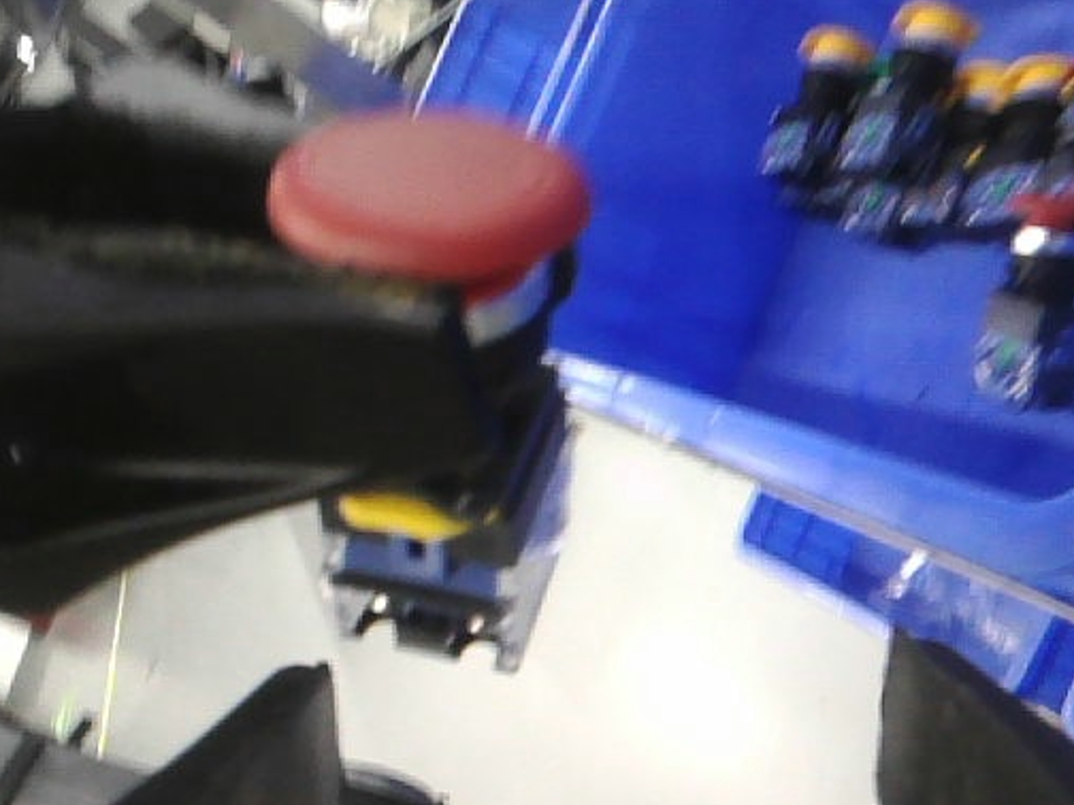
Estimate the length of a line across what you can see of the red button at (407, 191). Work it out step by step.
True size: about 3.9 cm
Endpoints: (273, 176), (588, 213)
Apparent size = sqrt((588 - 273)^2 + (213 - 176)^2) = 317 px
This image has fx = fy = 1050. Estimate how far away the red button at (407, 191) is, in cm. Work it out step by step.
Distance from the camera = focal length * true size / apparent size = 1050 * 3.9 / 317 = 12.9 cm
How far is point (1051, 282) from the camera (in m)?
0.383
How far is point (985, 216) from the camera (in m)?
0.448
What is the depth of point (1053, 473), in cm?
40.0
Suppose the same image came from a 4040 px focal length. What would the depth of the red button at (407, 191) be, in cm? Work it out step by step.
Distance from the camera = focal length * true size / apparent size = 4040 * 3.9 / 317 = 49.7 cm
